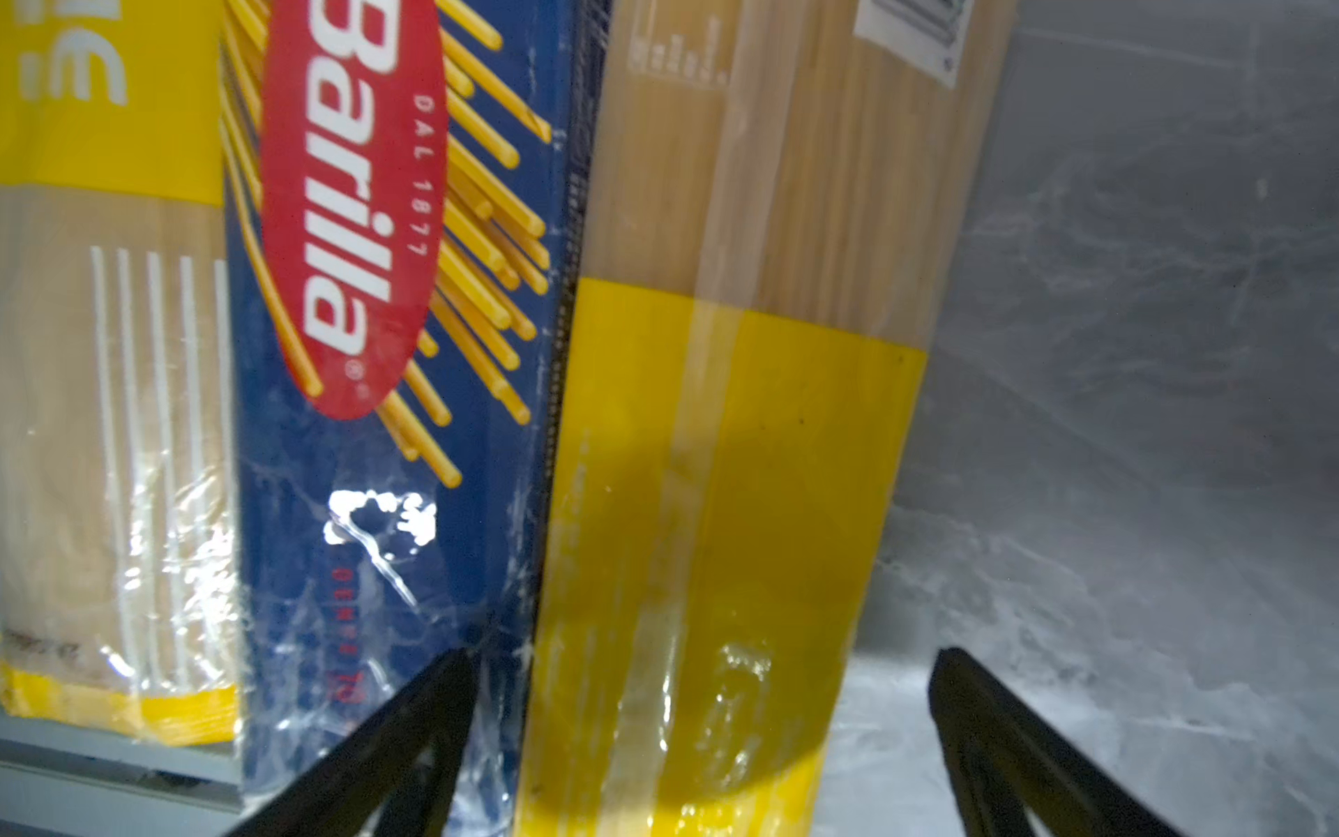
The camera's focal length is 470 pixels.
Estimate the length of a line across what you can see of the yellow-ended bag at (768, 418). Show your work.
Physical size ≈ 7.0 cm
Opposite edges: (565, 389), (905, 438)
Apparent size = √((905 − 565)² + (438 − 389)²) = 344 px
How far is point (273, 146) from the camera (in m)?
0.08
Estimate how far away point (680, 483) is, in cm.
8.7
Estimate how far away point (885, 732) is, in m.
0.13
